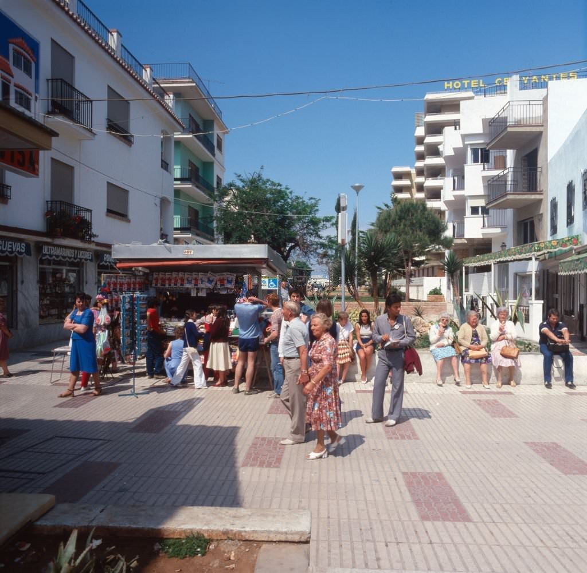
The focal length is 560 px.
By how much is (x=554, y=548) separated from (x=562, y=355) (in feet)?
23.4

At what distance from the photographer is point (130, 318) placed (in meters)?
10.6

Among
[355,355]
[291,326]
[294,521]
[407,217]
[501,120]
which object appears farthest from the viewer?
[407,217]

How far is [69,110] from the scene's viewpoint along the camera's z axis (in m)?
18.0

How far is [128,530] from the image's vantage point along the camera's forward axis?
4.25m

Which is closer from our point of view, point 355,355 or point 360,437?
point 360,437

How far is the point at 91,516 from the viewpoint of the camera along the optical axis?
441 centimetres

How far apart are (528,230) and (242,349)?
20676mm

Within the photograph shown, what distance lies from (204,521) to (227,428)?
3.22 m

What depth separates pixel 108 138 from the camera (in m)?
21.5

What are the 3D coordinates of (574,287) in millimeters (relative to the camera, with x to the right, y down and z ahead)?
(9225, 38, 18359)

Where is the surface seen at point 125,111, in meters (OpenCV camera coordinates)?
(-6.96, -7.23, 23.16)

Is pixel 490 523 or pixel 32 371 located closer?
pixel 490 523

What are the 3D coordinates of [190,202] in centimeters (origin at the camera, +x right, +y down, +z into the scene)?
(-661, -535, 3575)

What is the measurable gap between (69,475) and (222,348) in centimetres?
490

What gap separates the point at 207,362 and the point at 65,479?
16.7 feet

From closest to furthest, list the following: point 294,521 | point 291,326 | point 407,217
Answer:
point 294,521, point 291,326, point 407,217

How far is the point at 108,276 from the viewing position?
41.6ft

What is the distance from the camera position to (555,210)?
68.7ft

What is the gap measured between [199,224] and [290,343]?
31331 mm

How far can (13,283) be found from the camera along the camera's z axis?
15789 millimetres

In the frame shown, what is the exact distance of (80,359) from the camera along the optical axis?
361 inches

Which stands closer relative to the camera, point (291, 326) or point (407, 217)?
point (291, 326)
